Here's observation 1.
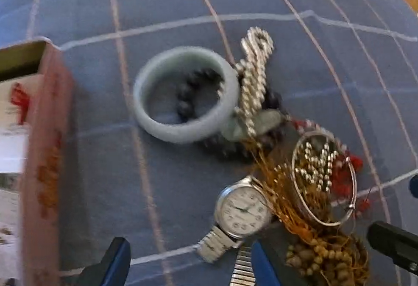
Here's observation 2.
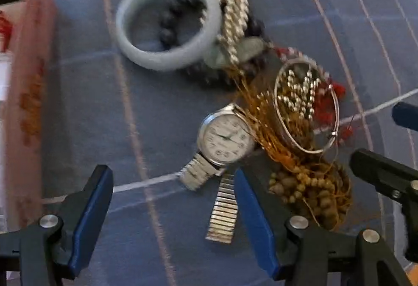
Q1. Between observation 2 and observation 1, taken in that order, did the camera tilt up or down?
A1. Up

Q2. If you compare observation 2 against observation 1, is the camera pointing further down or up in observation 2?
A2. Down

